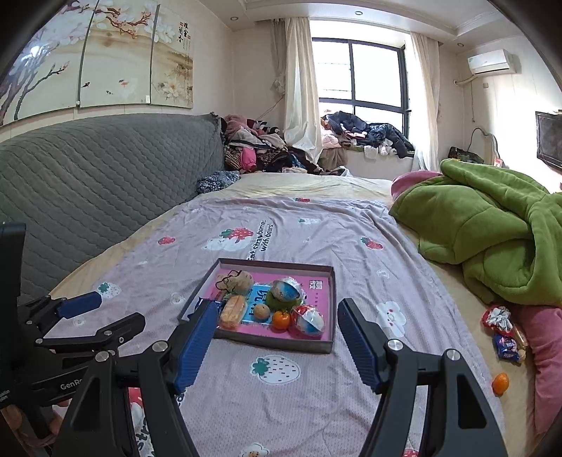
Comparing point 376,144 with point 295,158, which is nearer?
point 295,158

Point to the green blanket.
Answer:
[491, 232]

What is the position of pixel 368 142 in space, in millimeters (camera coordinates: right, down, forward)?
(1199, -1381, 2465)

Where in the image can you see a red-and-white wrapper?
(497, 316)

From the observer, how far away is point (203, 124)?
1.500 m

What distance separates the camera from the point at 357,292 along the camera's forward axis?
470 mm

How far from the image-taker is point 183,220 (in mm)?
862

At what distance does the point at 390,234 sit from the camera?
26.07 inches

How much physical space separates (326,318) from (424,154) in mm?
2861

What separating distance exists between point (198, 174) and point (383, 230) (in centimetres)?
124.7

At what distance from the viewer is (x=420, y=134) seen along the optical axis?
7.138 ft

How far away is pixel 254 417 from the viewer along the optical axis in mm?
229

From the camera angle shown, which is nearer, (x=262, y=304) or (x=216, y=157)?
(x=262, y=304)

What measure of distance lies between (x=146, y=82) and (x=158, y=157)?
0.647 metres

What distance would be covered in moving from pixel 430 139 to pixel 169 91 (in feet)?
9.372

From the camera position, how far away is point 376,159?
2.513 m

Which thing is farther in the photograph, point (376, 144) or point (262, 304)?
point (376, 144)

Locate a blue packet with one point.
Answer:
(506, 346)

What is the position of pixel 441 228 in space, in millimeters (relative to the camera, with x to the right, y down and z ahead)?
(523, -56, 549)

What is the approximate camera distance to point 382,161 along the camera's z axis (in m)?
2.508
